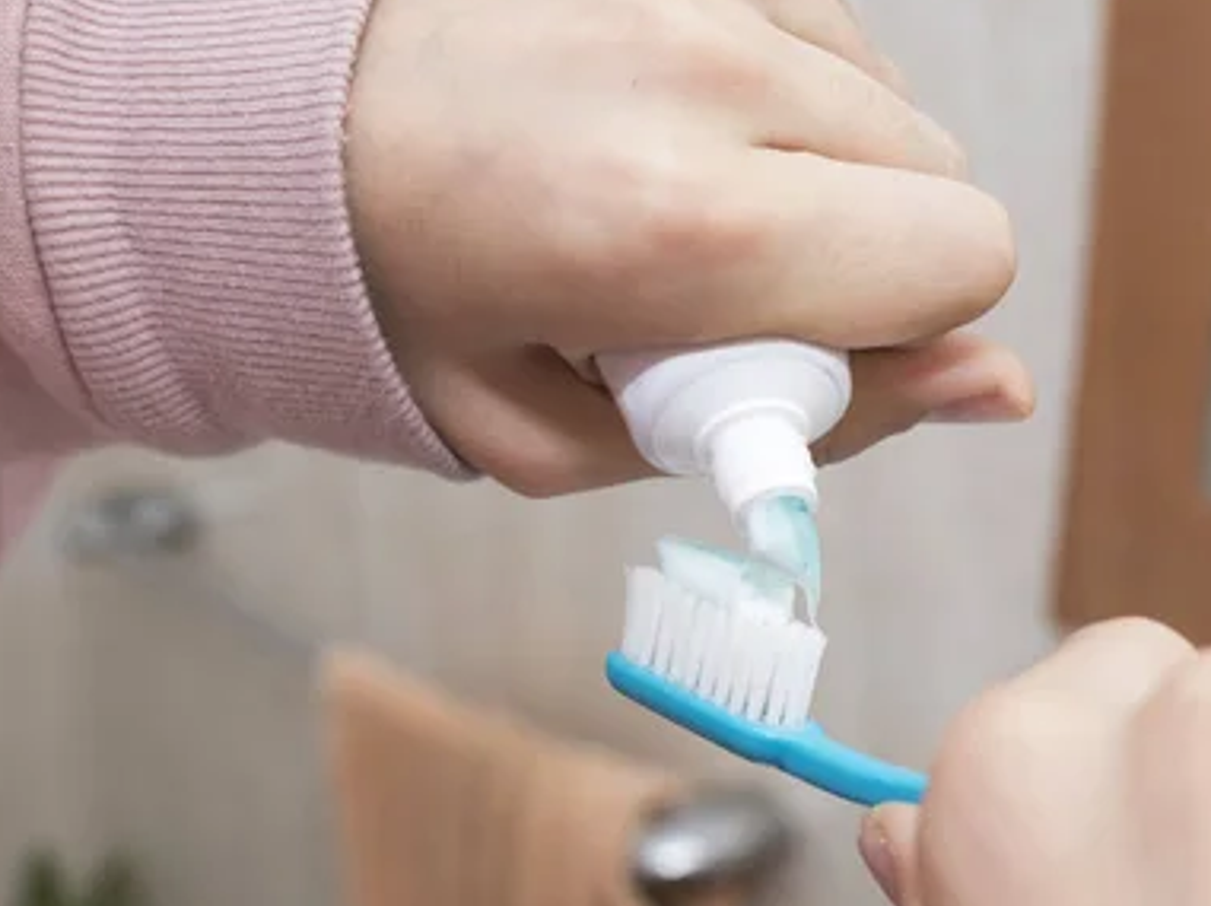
Q: Estimate the distance that separates point column 1183, row 726 and the white bristle @ column 723, row 650. Measure in meters. Round it. Tell me briefly.
A: Approximately 0.09 meters.
Q: Report the depth value at point column 1149, row 751. Measure in meters. Round it. Tell me briefly.
A: 0.32 meters or so.
Q: Please tell me the depth of the white bristle @ column 723, row 650 as seen from the camera. Measure in meters. Round it. Tell me briefly.
A: It's about 0.40 meters away.
Q: Any idea how far point column 1149, row 751 is from the toothbrush @ column 742, row 685? Measure in meters. Round it. Tell me briefly.
A: 0.08 meters
Q: Please estimate how far the blue toothbrush handle @ column 770, row 742 lies from point column 971, row 828. Measure in meters. Round it. Tell me briefly.
A: They're about 0.06 meters apart.
Q: Identify whichever of point column 52, row 109 and point column 971, row 828 lies farther from the camera. Tell me briefly.
A: Farther: point column 52, row 109
